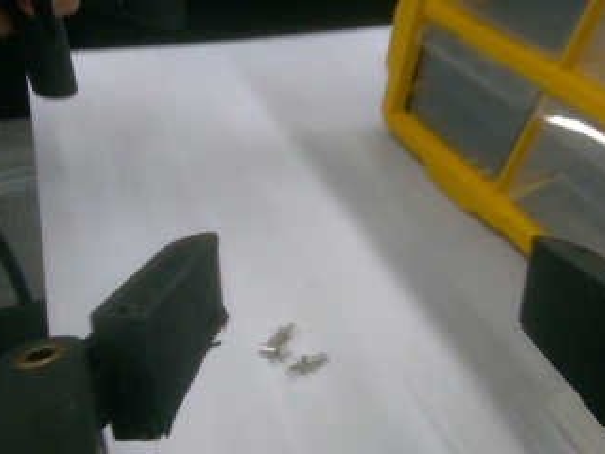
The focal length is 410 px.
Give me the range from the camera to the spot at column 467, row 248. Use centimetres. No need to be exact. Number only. 28
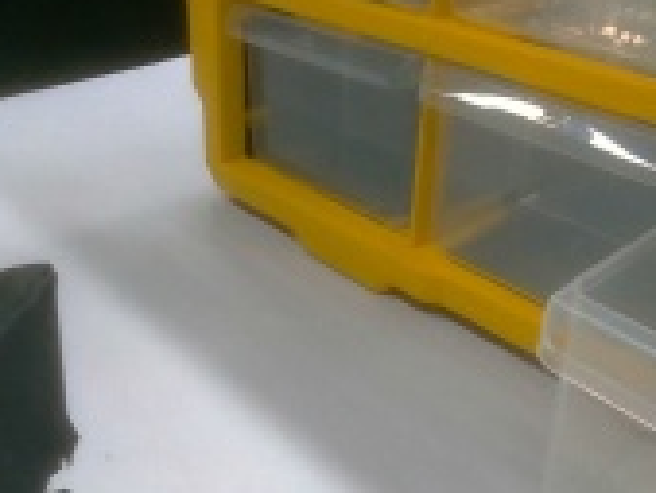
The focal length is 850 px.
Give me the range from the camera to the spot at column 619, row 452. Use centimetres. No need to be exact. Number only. 18
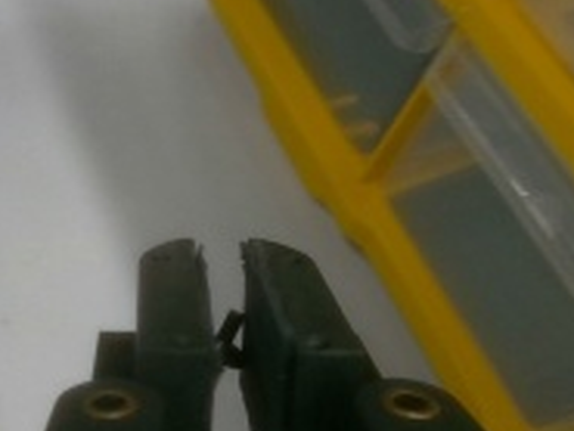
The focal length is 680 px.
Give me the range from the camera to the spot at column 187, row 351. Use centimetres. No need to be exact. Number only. 8
